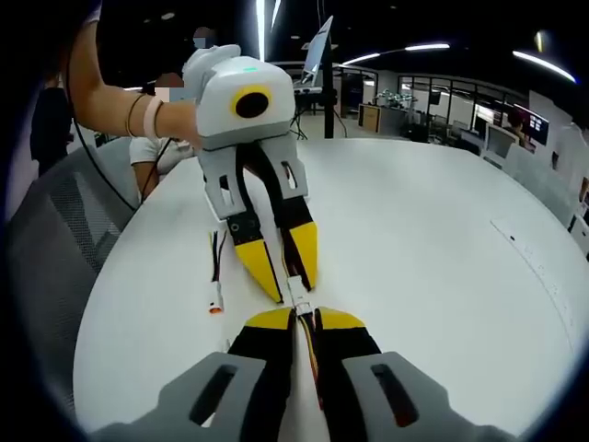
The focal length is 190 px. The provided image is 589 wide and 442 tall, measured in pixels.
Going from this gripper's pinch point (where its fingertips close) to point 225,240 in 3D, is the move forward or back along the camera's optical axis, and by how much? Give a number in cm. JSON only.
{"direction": "forward", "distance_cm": 6.1}

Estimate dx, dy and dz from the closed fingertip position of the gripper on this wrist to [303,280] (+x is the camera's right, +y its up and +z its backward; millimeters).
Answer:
(-10, 13, -15)

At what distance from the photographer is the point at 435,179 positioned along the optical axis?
0.313 meters

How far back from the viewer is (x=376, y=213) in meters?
0.222

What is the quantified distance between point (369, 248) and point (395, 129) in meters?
5.286

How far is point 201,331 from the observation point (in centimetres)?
11.1

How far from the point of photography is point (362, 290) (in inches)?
5.48

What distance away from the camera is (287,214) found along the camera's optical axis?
5.59 inches

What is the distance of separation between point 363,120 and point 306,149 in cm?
504.3

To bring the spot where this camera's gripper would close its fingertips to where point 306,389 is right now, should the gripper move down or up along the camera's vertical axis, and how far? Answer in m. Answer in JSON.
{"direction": "down", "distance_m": 0.041}

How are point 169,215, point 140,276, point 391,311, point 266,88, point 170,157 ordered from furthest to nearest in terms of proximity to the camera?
point 170,157 > point 169,215 > point 140,276 > point 391,311 > point 266,88

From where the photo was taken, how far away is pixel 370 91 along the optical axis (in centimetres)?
480.8

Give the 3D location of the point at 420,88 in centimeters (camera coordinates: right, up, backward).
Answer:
(347.5, 396.5, -384.2)

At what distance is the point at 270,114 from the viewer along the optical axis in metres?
0.121

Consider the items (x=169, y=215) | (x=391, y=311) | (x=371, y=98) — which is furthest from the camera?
(x=371, y=98)

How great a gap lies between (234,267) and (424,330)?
16.3 cm

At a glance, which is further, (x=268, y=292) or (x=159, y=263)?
(x=159, y=263)

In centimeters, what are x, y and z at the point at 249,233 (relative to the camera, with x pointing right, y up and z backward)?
(-3.6, -0.6, -13.1)

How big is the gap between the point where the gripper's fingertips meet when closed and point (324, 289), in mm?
17

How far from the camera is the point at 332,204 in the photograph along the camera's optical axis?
23.7 cm

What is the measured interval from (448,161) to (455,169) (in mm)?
82

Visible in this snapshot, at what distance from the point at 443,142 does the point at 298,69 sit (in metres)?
4.770

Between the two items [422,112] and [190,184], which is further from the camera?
[422,112]

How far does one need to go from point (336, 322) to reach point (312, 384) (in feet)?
0.146

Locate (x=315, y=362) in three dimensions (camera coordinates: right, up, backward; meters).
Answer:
(0.008, -0.084, -0.096)

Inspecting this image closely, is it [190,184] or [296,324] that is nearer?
[296,324]

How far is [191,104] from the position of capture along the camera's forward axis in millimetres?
138
